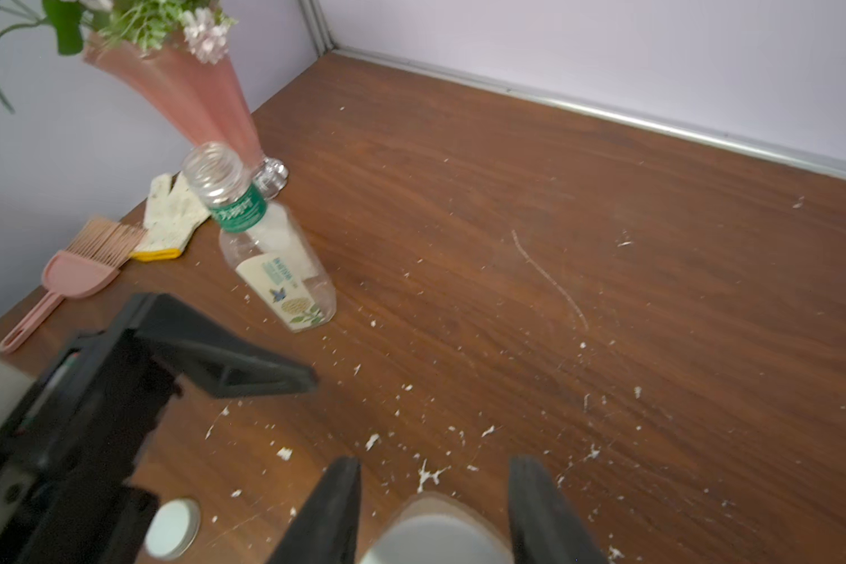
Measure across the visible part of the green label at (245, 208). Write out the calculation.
Real span ≈ 3.8 cm
Edge pixels: (220, 224), (263, 198)
Span in pixels = √((263 − 220)² + (224 − 198)²) = 50 px
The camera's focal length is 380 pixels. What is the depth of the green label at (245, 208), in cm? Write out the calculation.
Distance = focal length × real span / span in pixels = 380 × 3.8 / 50 = 28.9 cm
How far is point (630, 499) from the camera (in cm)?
30.0
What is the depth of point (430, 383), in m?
0.373
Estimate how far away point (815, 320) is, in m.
0.361
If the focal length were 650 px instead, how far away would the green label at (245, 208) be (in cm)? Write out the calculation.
Distance = focal length × real span / span in pixels = 650 × 3.8 / 50 = 49.4 cm
